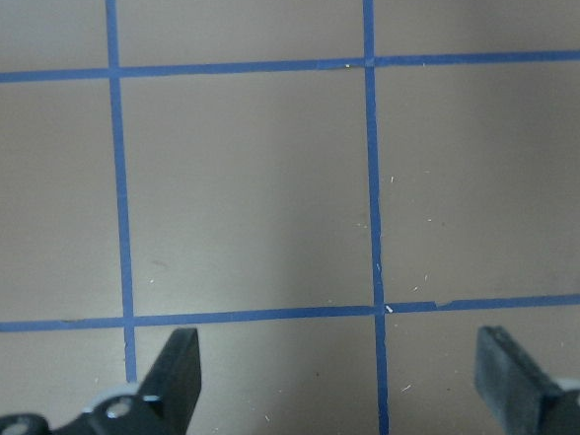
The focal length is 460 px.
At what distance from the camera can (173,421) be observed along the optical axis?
0.114 metres

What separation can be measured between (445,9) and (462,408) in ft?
1.272

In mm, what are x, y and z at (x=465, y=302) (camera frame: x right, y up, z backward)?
(170, -83, -442)

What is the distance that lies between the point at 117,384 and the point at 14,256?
157 mm

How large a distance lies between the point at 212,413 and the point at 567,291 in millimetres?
365

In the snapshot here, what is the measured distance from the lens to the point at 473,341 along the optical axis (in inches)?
17.41

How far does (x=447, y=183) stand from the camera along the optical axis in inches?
17.41

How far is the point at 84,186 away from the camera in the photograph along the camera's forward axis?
1.468ft

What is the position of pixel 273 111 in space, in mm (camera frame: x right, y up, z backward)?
(-16, 101, -444)

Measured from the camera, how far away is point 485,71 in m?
0.440

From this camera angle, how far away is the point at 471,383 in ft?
1.451

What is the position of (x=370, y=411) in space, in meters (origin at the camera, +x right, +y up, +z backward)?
(0.078, -0.189, -0.443)

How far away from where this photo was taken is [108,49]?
0.446 m

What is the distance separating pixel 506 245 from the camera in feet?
1.449

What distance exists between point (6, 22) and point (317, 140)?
0.317 m

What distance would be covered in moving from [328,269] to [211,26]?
0.850ft

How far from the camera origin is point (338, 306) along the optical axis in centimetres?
44.4

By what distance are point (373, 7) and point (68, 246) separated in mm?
371
